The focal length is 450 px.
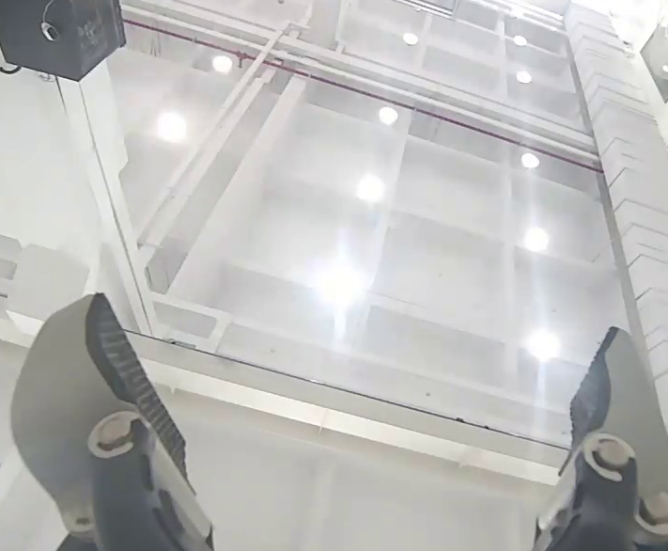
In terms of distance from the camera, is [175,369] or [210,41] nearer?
[175,369]

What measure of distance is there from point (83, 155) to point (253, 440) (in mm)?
1844

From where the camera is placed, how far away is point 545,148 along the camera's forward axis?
15.811ft

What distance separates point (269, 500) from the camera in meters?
2.62

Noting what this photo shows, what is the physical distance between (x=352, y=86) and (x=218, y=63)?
1.32 metres

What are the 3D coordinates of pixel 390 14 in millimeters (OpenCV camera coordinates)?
(700, -3226, 5680)

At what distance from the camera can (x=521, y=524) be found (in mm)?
2640

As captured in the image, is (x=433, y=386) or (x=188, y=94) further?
(x=188, y=94)

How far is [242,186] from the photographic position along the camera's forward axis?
12.004 feet

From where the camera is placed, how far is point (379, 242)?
356.1cm

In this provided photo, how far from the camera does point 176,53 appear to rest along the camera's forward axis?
4.52 m

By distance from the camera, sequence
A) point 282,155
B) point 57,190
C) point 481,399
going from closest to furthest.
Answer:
point 57,190
point 481,399
point 282,155

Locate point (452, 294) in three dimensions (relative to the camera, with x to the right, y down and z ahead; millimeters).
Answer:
(919, 149, 3441)

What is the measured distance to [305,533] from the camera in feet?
8.23

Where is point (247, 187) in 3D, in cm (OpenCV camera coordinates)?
(-68.0, -69.2, 368.6)

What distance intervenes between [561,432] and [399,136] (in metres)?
3.02

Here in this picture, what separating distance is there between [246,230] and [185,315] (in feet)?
3.23

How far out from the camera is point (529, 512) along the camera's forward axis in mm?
2703

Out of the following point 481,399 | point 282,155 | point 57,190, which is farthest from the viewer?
point 282,155

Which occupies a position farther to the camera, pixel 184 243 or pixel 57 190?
pixel 184 243

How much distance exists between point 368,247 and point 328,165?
38.30 inches

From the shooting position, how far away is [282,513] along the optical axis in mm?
2582

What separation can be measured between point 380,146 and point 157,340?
2.65 meters
